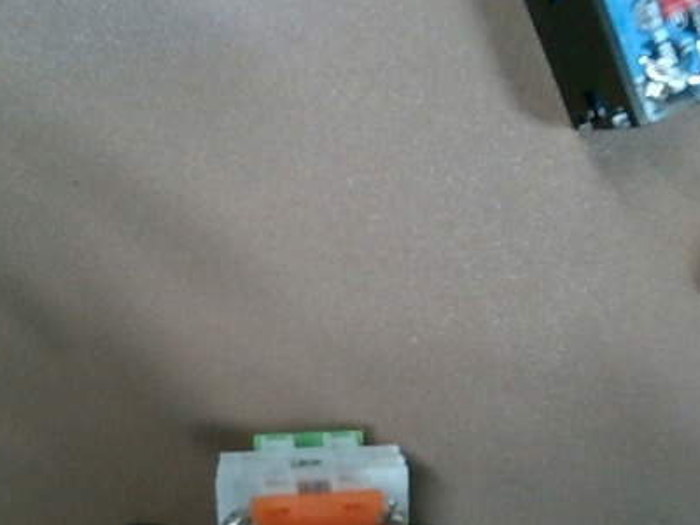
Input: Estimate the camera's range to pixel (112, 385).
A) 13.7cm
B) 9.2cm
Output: A) 13.7cm
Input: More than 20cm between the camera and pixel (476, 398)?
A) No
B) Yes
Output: A) No
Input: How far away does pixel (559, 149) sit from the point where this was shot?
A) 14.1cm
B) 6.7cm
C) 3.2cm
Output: A) 14.1cm
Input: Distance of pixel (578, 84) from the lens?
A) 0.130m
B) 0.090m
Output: A) 0.130m
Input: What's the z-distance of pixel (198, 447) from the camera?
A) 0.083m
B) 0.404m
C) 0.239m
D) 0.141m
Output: D) 0.141m
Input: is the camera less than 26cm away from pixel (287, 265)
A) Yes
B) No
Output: A) Yes
